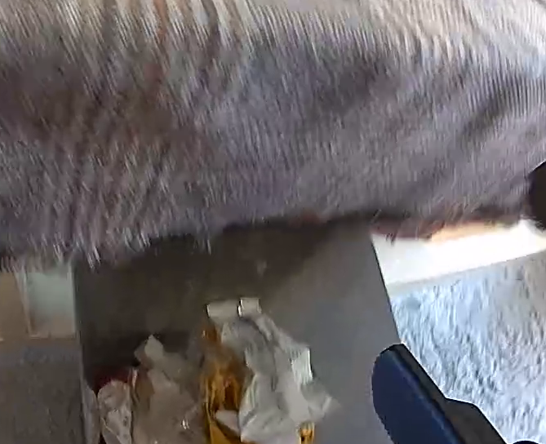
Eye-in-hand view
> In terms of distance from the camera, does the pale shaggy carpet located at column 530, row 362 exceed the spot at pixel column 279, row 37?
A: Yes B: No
A
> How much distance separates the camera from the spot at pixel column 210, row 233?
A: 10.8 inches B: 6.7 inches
A
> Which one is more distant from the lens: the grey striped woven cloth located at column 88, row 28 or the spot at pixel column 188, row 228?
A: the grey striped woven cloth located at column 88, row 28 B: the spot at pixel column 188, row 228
B
